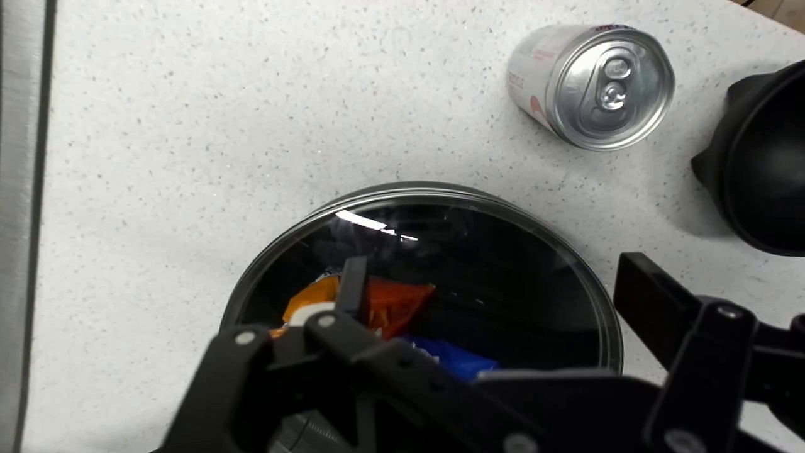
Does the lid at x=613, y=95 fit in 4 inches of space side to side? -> yep
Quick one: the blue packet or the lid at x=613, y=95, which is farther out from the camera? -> I think the blue packet.
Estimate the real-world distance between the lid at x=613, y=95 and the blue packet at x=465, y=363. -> 9.5 inches
